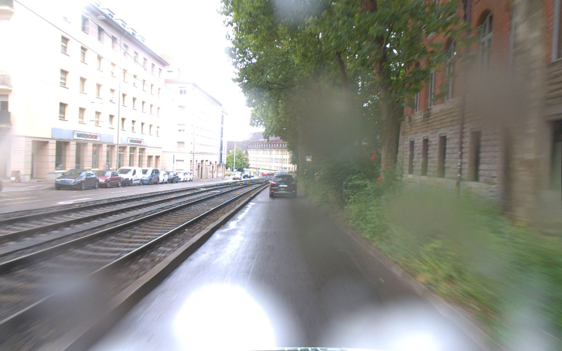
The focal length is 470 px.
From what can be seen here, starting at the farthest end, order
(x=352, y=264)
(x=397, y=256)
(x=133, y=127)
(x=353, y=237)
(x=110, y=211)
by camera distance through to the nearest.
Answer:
(x=133, y=127) > (x=110, y=211) > (x=353, y=237) > (x=352, y=264) > (x=397, y=256)

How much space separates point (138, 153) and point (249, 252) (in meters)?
56.3

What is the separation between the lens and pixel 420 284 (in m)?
6.35

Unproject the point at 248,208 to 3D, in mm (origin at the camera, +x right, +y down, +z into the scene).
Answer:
(-1628, 1513, 20988)

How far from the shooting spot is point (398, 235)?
8.18 m

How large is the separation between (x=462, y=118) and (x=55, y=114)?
1321 inches

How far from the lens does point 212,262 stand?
8.32 metres

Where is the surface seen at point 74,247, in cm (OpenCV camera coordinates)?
(-420, 142, 941)

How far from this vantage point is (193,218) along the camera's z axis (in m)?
17.0

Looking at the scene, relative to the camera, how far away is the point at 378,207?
35.0 ft

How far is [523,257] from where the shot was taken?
14.8 feet

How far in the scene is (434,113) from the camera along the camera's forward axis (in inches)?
930

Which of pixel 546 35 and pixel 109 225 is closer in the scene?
pixel 546 35

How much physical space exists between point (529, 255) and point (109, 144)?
52.4 m

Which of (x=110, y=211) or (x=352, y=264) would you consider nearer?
(x=352, y=264)

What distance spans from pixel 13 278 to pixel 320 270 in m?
4.64

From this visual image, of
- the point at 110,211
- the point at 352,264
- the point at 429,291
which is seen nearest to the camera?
the point at 429,291

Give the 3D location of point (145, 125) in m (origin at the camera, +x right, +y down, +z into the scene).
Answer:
(-19.25, -6.14, 65.01)

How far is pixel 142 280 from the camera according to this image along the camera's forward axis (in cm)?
630

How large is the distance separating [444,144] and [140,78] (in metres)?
48.7

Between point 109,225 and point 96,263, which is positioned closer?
point 96,263

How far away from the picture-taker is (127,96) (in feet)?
188

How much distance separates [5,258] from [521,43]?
8745mm
